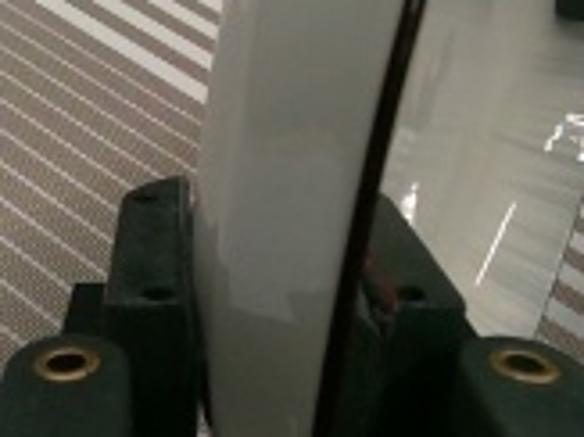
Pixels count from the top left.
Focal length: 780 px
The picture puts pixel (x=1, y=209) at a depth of 257 mm.
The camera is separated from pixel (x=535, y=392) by 72 mm.
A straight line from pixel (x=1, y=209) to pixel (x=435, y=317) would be 211 mm long.
